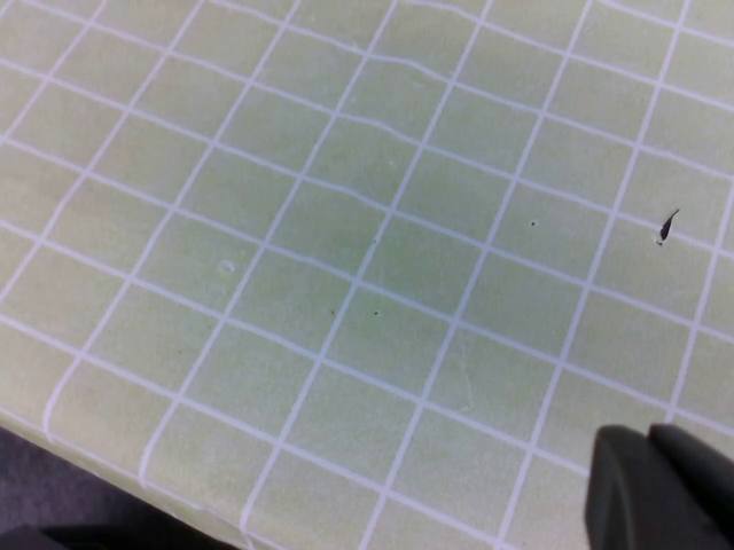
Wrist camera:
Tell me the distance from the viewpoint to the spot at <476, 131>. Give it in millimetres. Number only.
355
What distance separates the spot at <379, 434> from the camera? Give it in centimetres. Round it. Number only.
30
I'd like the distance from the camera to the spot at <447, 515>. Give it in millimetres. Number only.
292
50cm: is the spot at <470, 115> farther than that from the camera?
No
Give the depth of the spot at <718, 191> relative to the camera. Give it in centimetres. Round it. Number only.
35
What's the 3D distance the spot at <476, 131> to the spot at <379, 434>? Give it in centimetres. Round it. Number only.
16
